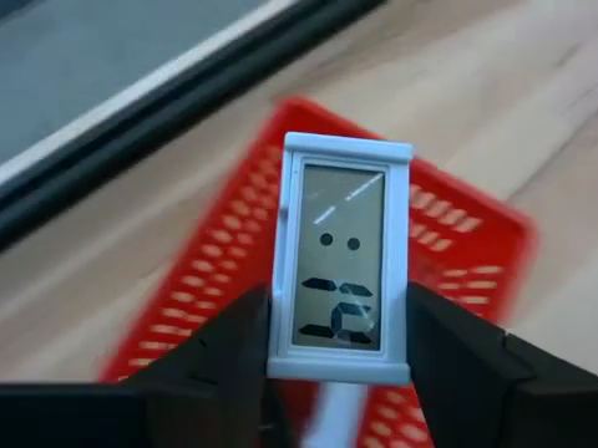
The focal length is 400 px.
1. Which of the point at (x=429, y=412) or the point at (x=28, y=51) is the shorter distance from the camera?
the point at (x=429, y=412)
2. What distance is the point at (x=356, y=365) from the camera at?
roughly 3.7 inches
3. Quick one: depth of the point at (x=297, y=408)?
roughly 6.5 inches
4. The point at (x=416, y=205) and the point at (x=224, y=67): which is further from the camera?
the point at (x=224, y=67)
